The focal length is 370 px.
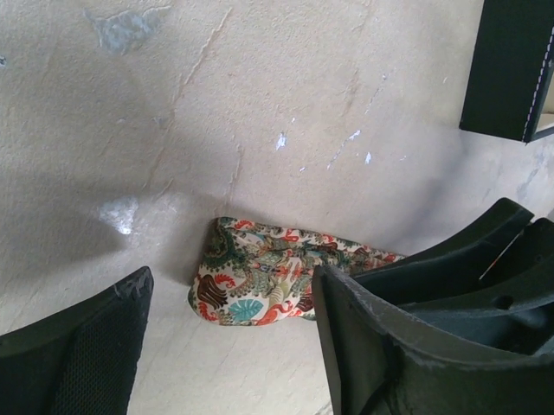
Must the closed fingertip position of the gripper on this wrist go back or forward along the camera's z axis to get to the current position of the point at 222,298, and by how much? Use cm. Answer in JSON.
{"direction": "forward", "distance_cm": 1.9}

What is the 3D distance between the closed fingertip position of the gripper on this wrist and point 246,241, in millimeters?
37

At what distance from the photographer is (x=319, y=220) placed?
0.228 meters

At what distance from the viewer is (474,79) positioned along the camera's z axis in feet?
0.877

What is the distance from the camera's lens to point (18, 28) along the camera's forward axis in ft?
0.364

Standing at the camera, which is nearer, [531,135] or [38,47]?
[38,47]

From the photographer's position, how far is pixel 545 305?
175 millimetres

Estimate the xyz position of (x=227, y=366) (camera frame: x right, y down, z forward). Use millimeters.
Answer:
(-31, 97, 223)

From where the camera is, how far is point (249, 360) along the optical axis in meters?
0.234

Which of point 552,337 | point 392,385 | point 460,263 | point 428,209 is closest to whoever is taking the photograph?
point 392,385

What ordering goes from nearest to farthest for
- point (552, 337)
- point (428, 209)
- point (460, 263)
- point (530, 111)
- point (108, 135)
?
point (108, 135), point (552, 337), point (460, 263), point (530, 111), point (428, 209)

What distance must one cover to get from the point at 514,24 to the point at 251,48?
0.603 feet

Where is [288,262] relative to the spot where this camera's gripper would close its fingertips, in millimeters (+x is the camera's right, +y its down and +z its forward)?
(21, 2, 49)

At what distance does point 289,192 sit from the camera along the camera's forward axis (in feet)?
0.670

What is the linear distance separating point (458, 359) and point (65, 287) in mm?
145

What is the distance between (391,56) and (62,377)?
217 millimetres

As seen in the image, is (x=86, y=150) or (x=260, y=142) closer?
(x=86, y=150)

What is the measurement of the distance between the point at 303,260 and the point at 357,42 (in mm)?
119

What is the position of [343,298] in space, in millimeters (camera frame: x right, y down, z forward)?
(21, 29, 120)

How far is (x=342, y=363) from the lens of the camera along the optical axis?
0.121m

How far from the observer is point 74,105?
0.419 feet

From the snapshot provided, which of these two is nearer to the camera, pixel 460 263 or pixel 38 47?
pixel 38 47

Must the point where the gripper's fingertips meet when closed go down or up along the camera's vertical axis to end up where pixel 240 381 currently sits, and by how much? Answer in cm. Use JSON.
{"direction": "down", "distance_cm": 8.5}

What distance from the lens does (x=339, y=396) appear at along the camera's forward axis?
12.3 cm

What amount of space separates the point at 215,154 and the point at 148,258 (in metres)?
0.057

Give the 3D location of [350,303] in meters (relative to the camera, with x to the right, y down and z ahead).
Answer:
(0.022, 0.029, 0.112)

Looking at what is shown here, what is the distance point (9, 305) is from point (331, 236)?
173mm
